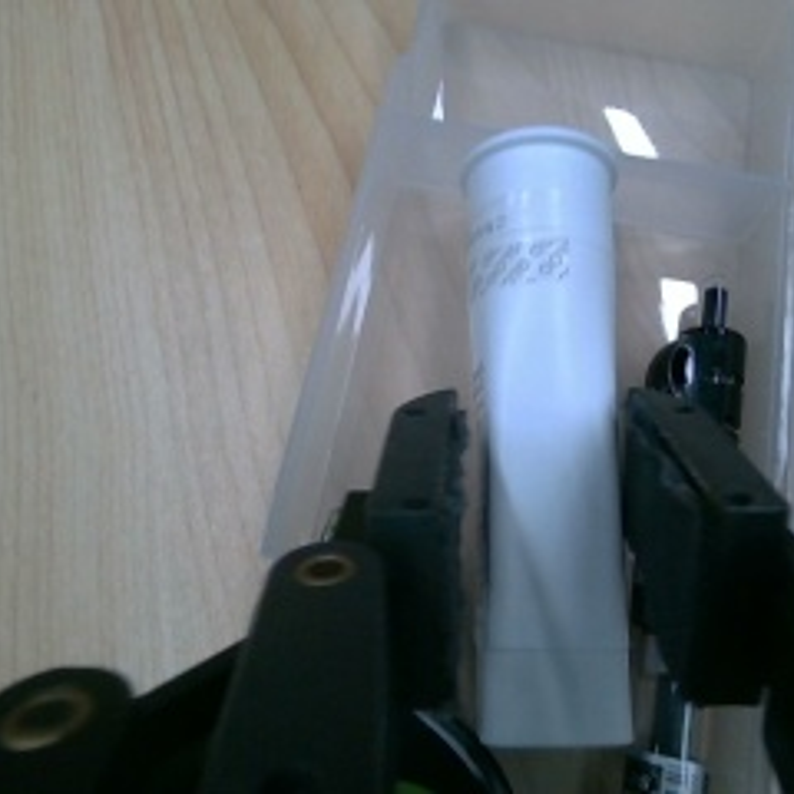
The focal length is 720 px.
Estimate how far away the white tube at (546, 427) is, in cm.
8.2
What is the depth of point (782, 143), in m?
0.145
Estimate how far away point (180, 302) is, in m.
0.131
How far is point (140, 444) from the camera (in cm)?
12.3
